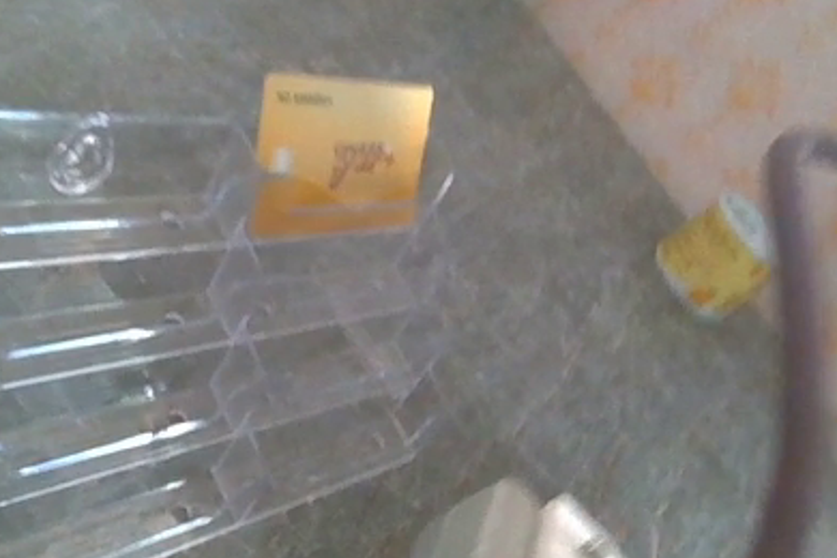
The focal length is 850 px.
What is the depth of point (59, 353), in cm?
24.9
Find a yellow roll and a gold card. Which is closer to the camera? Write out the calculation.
Yellow roll: at (713, 254), depth ≈ 60.0 cm
Gold card: at (344, 157), depth ≈ 31.2 cm
Comparison: 31.2 < 60.0
Closer: gold card
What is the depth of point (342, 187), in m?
0.315
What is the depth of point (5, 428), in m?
0.267
